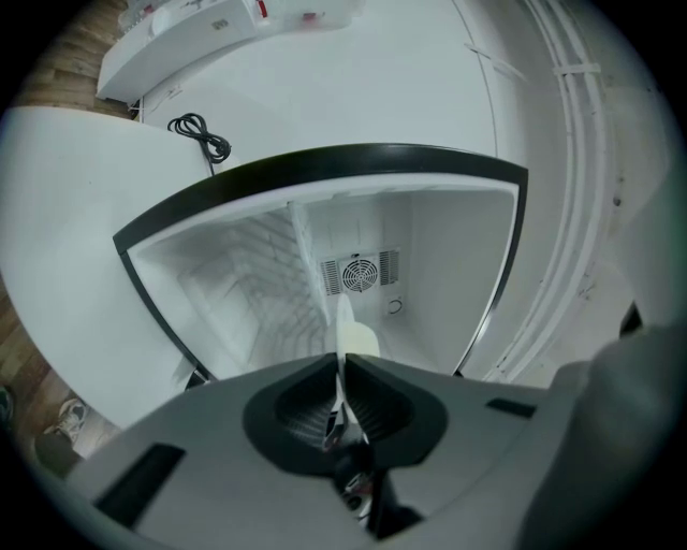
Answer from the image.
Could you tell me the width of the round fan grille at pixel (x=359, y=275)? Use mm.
79
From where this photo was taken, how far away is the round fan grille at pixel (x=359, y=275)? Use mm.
355
